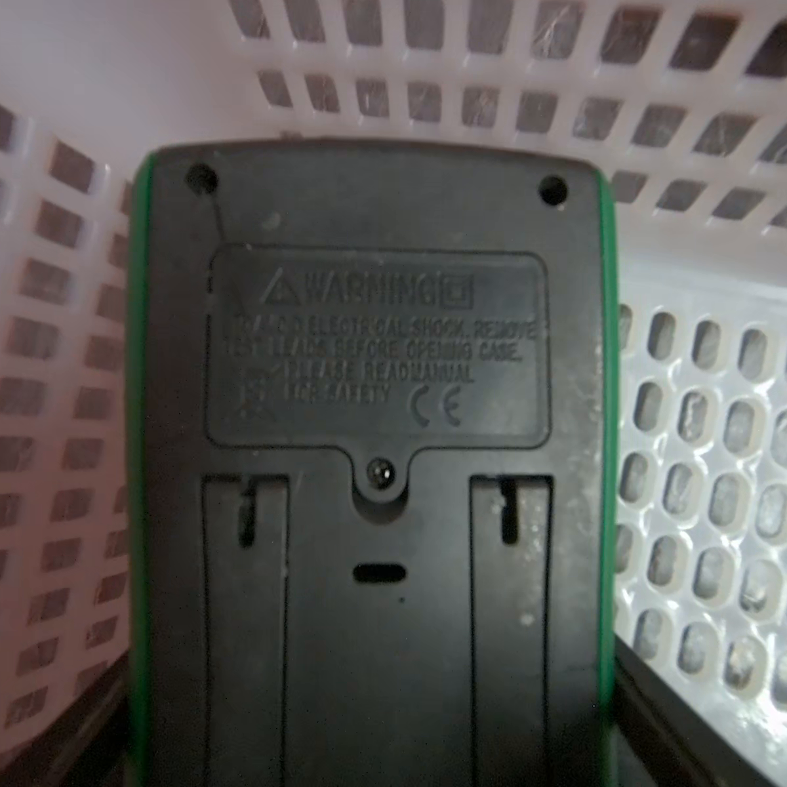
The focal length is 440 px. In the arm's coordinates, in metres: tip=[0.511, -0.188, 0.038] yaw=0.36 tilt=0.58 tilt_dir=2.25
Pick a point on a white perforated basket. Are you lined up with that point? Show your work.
White perforated basket: at (769, 471)
Going straight down, the gripper lands at: (374, 641)
Error right in the image ~ 0.102 m
Error up in the image ~ 0.031 m
Image right, in the arm's axes = (cos(yaw), sin(yaw)) = (cos(0.36), sin(0.36)) = (0.936, 0.352)
Image up, in the arm's axes = (-sin(yaw), cos(yaw)) = (-0.352, 0.936)
Move = error right * image right + error up * image up = 0.102 * (0.936, 0.352) + 0.031 * (-0.352, 0.936) = (0.085, 0.065) m
Goal = tip + move = (0.511, -0.188) + (0.085, 0.065) = (0.596, -0.123) m
Distance to move = sqrt(0.085**2 + 0.065**2) = 0.107 m
Lined up (within 0.02 m)? 0.107 >= 0.02, so no
